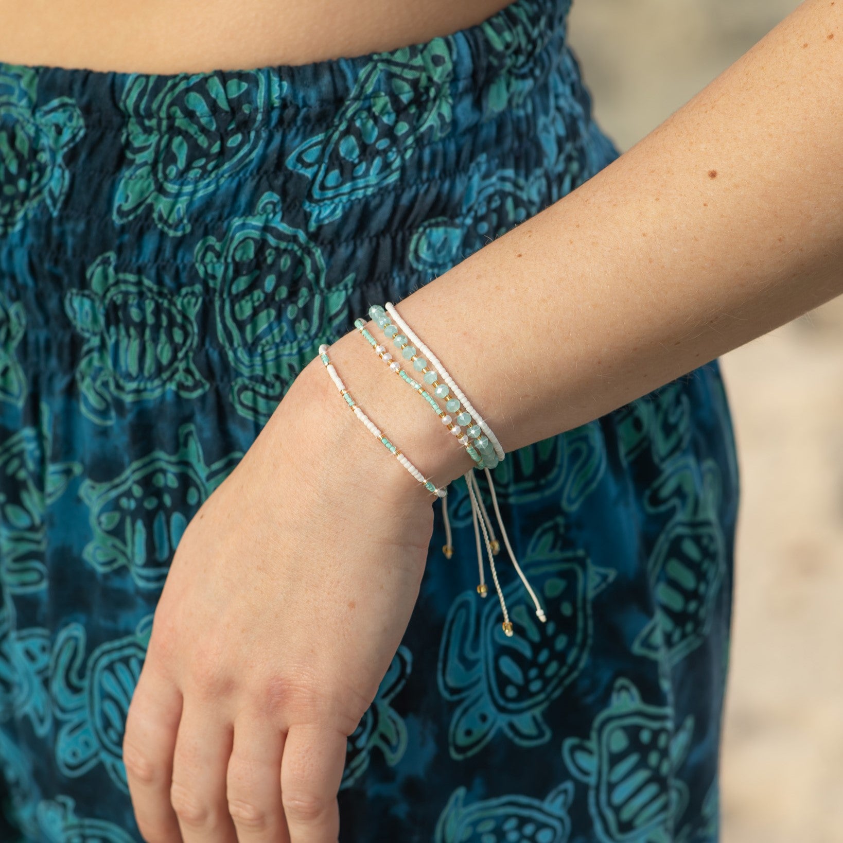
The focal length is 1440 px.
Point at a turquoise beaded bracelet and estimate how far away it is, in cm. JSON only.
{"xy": [438, 392], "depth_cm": 41.9}
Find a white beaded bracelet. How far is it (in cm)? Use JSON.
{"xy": [443, 376], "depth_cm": 42.0}
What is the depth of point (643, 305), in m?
0.41
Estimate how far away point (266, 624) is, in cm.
43.6
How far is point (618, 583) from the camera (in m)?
0.54
